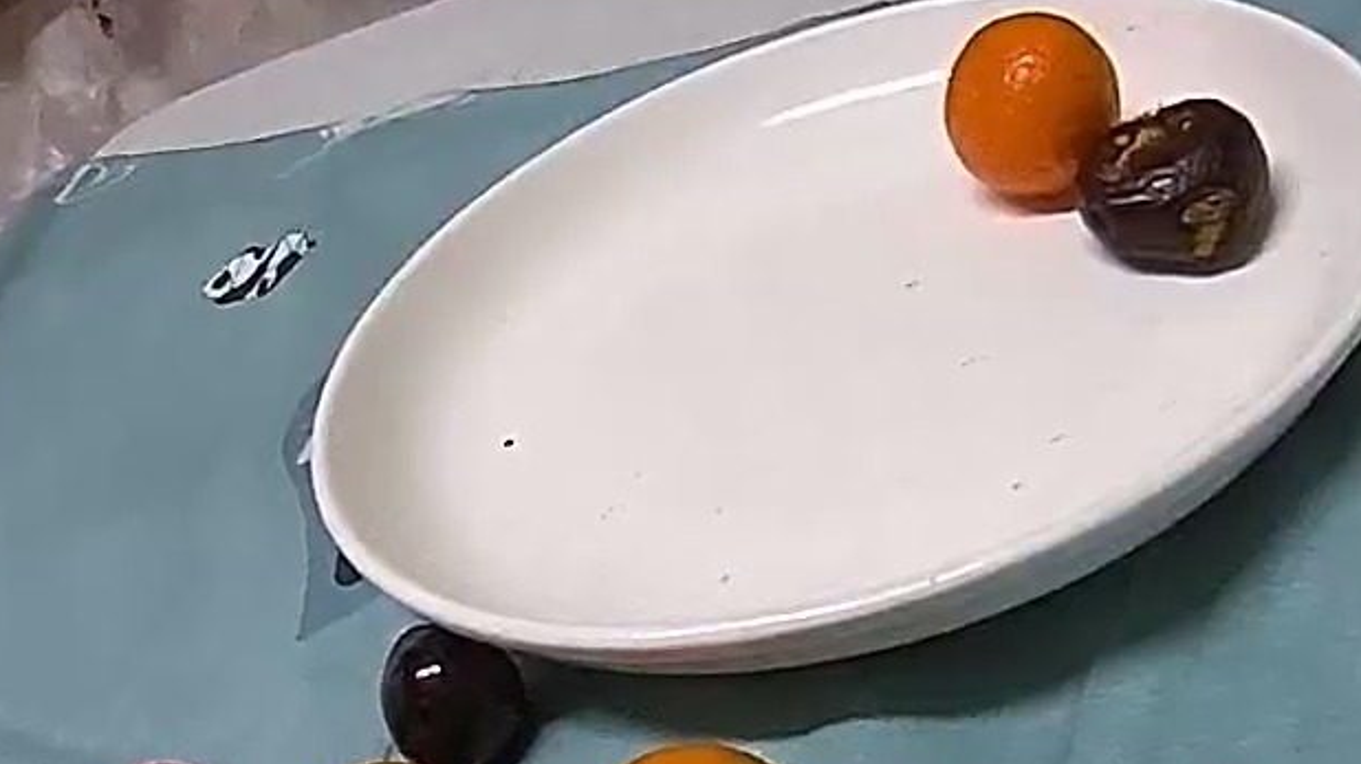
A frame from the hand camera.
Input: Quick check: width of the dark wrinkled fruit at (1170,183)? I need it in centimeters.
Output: Edge to edge, the dark wrinkled fruit at (1170,183) spans 4.2 centimeters.
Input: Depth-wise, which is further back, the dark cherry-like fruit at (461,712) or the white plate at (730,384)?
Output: Checking the dark cherry-like fruit at (461,712) against the white plate at (730,384), the farther from the camera turns out to be the white plate.
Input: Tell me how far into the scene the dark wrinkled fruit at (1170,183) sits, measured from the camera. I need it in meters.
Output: From where the picture was taken, the dark wrinkled fruit at (1170,183) is about 0.284 meters away.
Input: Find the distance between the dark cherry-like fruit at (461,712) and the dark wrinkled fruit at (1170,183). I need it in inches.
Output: distance from the dark cherry-like fruit at (461,712) to the dark wrinkled fruit at (1170,183) is roughly 7.2 inches
